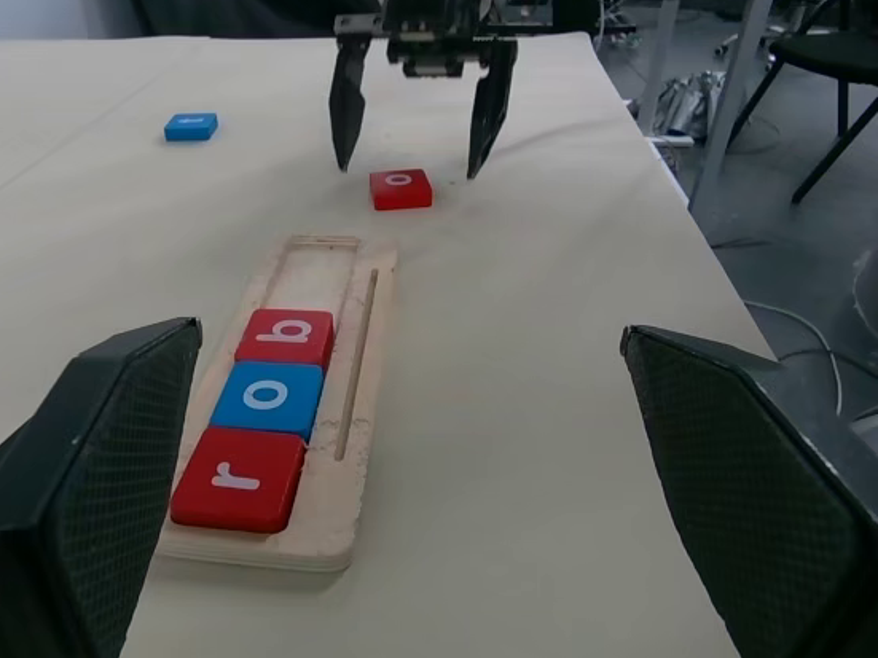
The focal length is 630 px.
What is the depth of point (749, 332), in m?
0.236
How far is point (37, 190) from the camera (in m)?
0.368
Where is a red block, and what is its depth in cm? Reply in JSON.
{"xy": [238, 483], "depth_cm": 16.4}
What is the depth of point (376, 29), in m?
0.315
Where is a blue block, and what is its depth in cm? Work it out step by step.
Position in the image: (266, 395)
Edge pixels: (224, 388), (318, 404)
Apparent size = √((318 − 224)² + (404 − 388)²) = 95 px
Physical size ≈ 3.1 cm
Depth = focal length × physical size / apparent size = 630 × 3.1 / 95 = 20.6 cm
